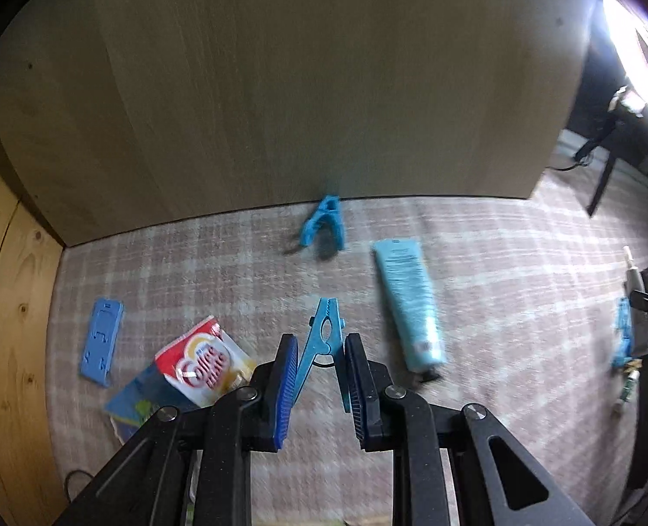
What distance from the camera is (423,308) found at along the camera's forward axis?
0.156 m

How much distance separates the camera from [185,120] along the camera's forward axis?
134mm

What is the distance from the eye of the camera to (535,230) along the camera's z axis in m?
0.195

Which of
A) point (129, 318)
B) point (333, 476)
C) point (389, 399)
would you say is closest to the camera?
point (389, 399)

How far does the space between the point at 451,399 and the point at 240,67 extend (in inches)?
9.26

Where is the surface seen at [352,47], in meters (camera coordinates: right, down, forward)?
(0.016, -0.122, 0.113)

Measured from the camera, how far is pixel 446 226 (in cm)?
19.0

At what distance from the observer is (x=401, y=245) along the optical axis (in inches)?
7.13

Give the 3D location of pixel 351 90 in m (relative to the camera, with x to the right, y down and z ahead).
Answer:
(0.016, -0.103, 0.135)

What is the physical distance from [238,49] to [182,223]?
139 millimetres

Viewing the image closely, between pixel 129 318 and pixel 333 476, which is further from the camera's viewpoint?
pixel 129 318

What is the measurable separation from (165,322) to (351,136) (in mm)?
178

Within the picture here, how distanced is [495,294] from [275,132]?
0.192m

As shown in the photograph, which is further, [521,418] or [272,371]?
[521,418]

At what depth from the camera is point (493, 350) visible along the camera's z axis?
151 mm

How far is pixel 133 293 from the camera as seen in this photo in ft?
0.548

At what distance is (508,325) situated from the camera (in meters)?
0.158
